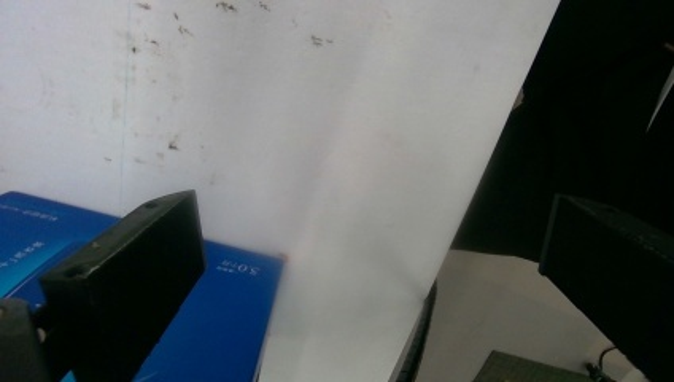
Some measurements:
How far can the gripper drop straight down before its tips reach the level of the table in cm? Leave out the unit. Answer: 17.2
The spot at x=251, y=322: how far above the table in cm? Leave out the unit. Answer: 8.5
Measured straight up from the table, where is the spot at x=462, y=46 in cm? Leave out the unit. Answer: 0.0
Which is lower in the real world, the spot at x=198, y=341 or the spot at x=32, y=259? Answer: spot at x=32, y=259
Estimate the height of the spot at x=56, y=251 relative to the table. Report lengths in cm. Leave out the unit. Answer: 6.3
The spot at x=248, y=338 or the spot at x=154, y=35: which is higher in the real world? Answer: spot at x=248, y=338
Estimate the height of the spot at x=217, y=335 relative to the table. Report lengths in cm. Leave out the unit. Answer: 10.2
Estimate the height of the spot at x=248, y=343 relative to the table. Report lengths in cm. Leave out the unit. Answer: 10.2
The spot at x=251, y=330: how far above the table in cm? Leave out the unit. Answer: 9.1
